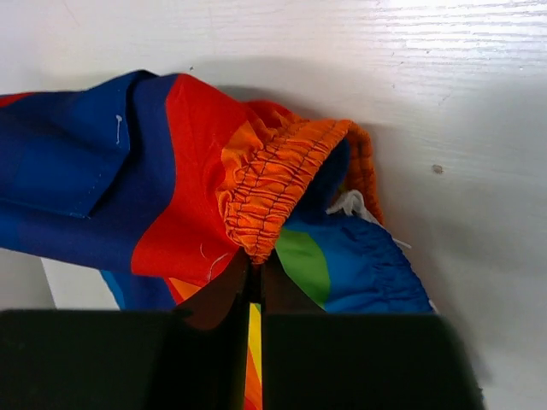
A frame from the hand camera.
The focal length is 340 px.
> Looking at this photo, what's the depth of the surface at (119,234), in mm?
182 mm.
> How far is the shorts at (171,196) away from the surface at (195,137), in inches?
1.5 in.
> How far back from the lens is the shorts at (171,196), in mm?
190 mm.
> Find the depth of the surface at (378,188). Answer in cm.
21.7 cm.
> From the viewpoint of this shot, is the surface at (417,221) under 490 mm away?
Yep.
